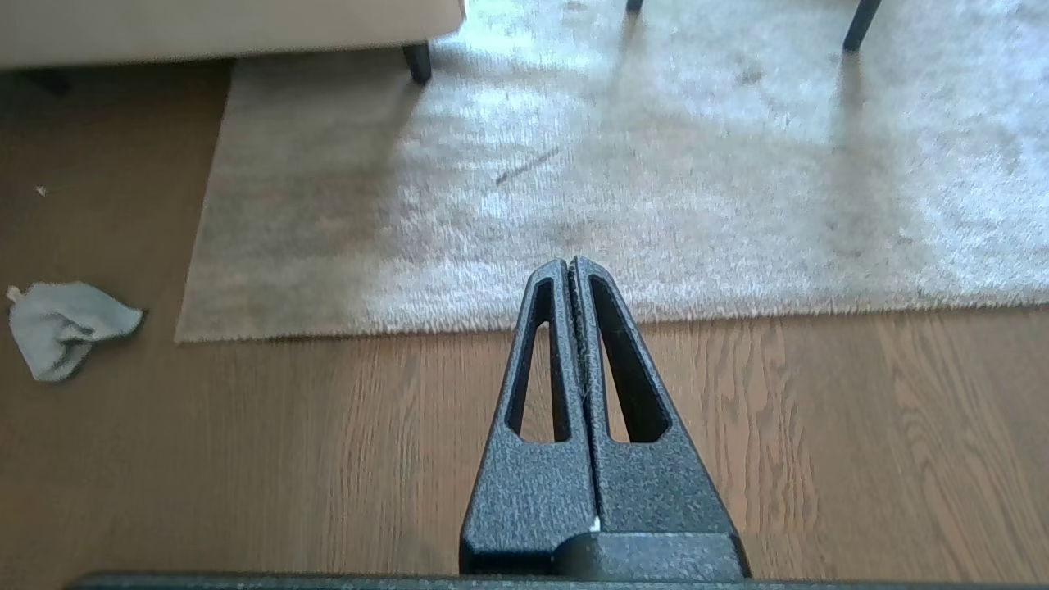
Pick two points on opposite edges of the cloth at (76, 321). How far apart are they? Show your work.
Physical size ≈ 11.7 cm
Edges: (74, 283), (79, 365)
Apparent size = √((79 − 74)² + (365 − 283)²) = 82 px
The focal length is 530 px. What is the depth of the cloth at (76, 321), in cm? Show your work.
Depth = focal length × physical size / apparent size = 530 × 11.7 / 82 = 75.6 cm
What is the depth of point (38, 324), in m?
0.713
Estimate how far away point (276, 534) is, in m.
0.651
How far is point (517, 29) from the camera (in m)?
0.926
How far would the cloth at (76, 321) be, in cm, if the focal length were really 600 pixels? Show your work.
Depth = focal length × physical size / apparent size = 600 × 11.7 / 82 = 85.6 cm
